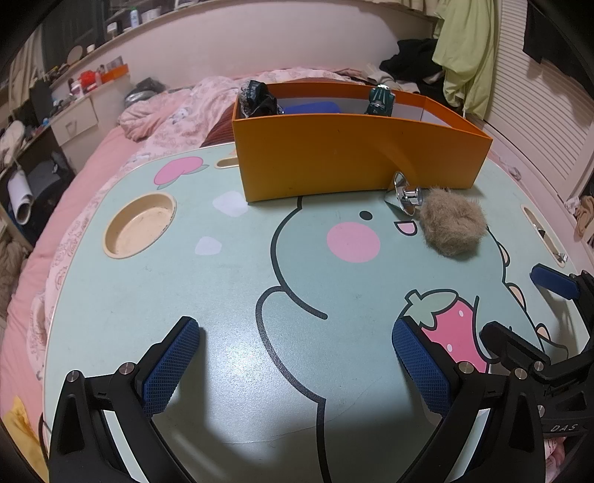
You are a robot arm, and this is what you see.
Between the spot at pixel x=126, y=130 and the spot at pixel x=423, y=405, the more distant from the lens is the spot at pixel x=126, y=130.
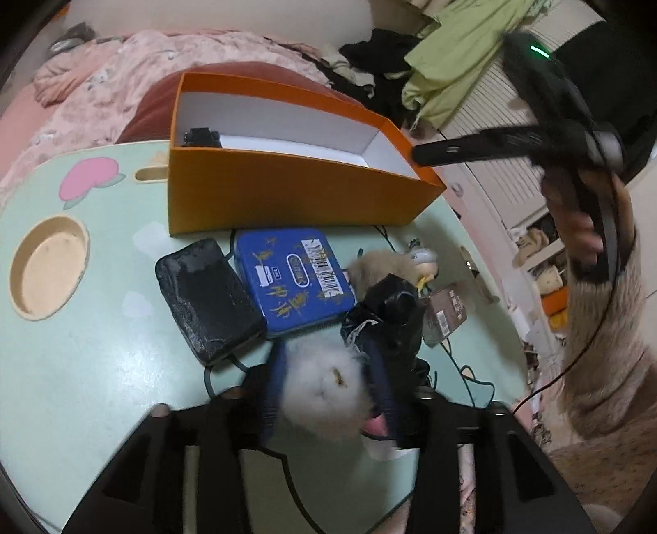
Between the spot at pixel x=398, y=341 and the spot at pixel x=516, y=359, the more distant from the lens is the spot at pixel x=516, y=359.
